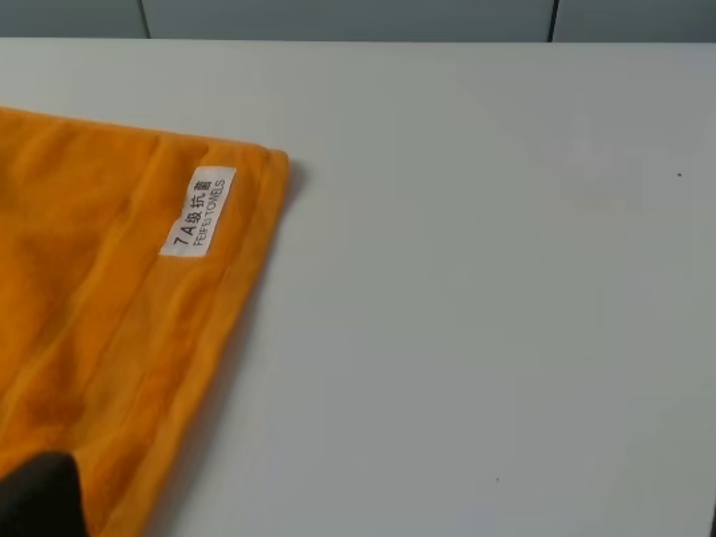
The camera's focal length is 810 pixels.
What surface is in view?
It is a smooth, plain, light grey or white surface.
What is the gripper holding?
Nothing that can be clearly seen
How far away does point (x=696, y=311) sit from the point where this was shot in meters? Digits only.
0.464
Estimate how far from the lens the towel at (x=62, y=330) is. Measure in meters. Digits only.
0.443
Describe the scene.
An orange cloth with a white printed label lies on the left side of a plain, pale surface. Most of the surface is empty apart from a few tiny dark specks. A dark shape shows at the bottom left corner, and a grey panelled area runs along the top edge.
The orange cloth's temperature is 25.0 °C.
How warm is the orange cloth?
The orange cloth is at 25.0 °C.
